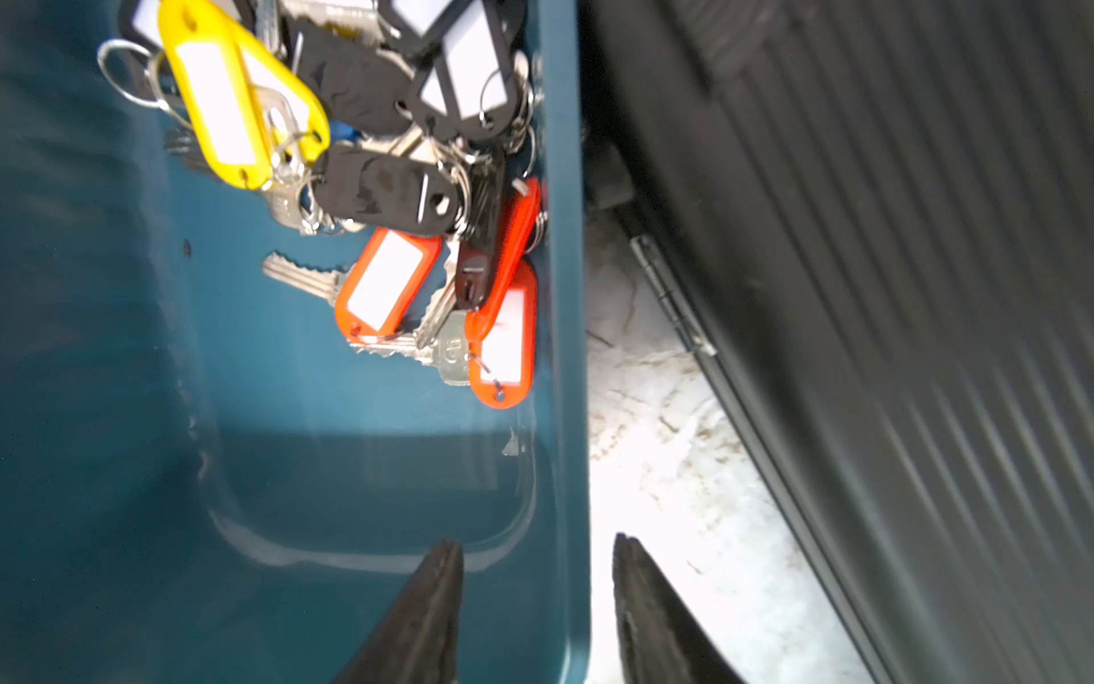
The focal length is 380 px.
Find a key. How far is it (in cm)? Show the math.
Position in the image: (366, 178)
Opposite edges: (313, 172), (458, 209)
Size in pixels = √((458 - 313)² + (209 - 172)²) = 150 px
Real size ≈ 4.9 cm
Depth = focal length · real size / size in pixels = 380 · 4.9 / 150 = 12.4 cm
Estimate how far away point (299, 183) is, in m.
0.126
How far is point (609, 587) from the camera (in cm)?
15.0
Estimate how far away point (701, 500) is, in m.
0.141
